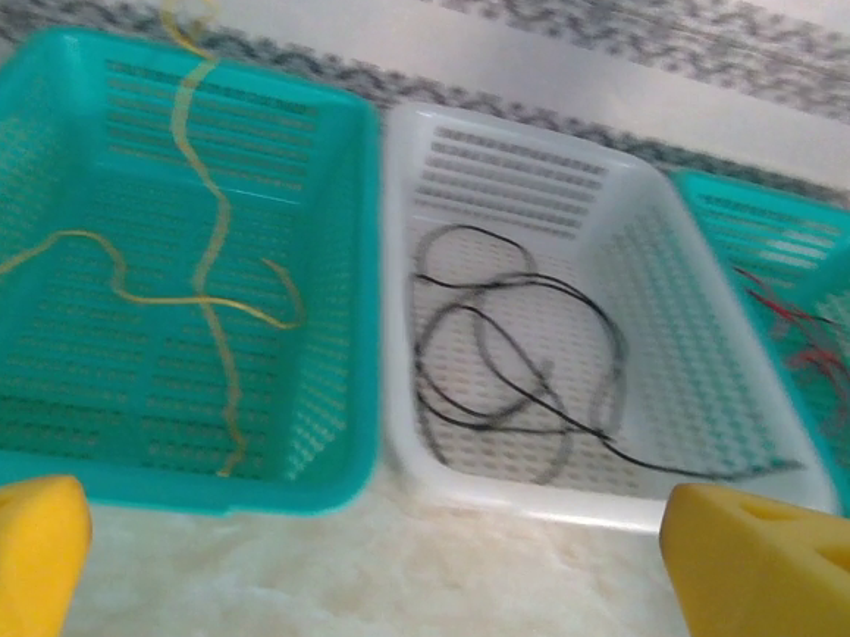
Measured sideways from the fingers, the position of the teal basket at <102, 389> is 17.1 cm left.
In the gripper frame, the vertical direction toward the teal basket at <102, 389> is down.
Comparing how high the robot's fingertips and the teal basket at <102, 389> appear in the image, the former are lower.
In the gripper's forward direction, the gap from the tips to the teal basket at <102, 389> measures 22.9 cm.
